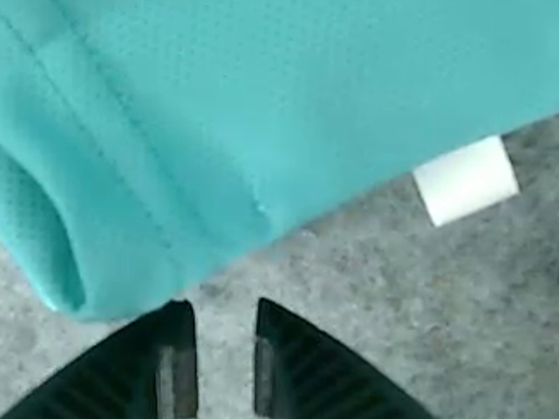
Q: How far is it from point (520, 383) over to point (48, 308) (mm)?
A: 96 mm
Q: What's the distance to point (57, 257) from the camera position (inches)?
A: 4.8 in
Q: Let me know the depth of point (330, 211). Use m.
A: 0.130 m
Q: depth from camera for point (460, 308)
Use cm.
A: 14.9 cm
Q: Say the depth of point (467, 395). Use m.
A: 0.163 m
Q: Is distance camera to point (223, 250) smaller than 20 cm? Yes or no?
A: yes
